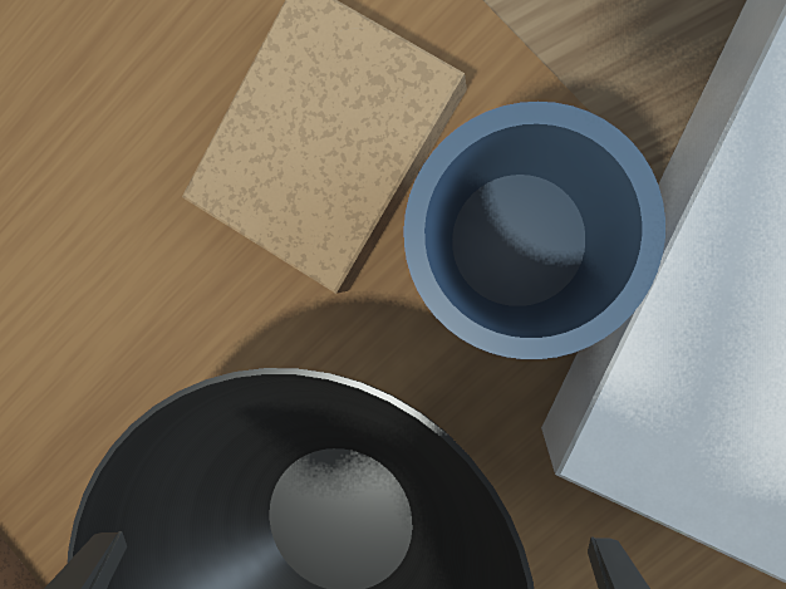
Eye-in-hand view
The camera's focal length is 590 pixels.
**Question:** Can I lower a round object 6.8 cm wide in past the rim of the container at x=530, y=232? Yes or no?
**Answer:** No

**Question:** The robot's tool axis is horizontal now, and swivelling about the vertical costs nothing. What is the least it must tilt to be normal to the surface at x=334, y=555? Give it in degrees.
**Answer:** 90

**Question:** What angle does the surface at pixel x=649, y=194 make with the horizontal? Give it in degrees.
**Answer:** 0

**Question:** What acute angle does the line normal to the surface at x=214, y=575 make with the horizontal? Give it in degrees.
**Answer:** 40

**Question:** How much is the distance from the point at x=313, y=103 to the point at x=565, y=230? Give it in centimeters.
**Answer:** 7.5

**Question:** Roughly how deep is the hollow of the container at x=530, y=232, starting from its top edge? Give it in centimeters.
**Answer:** 5.3

